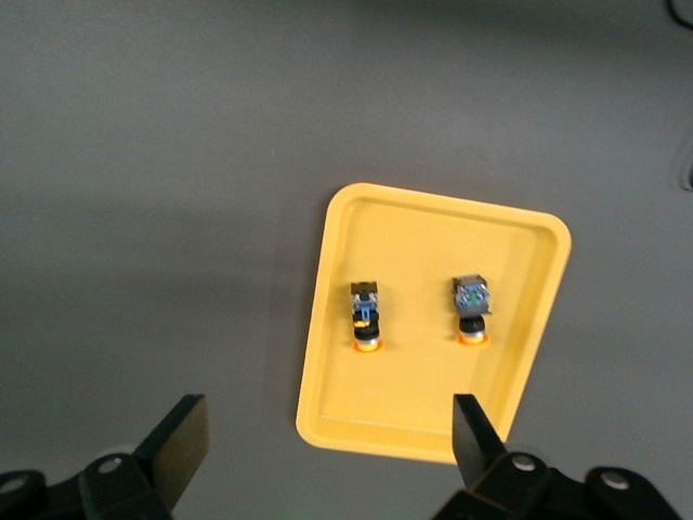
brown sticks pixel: Brown sticks not visible
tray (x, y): (433, 233)
